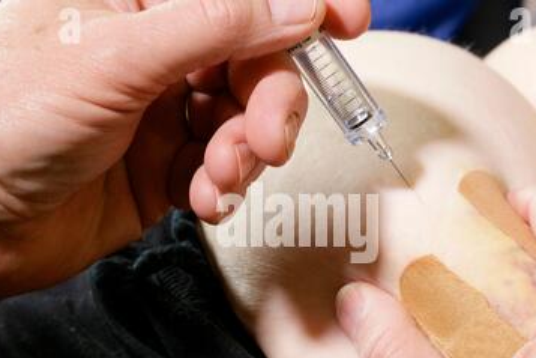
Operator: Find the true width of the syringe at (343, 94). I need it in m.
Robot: Somewhere near 0.013 m.
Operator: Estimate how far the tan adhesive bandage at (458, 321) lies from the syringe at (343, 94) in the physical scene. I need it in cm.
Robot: That's roughly 7.8 cm.
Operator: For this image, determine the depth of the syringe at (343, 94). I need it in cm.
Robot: Close to 38.1 cm.
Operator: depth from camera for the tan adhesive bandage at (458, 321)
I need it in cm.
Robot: 38.3 cm.
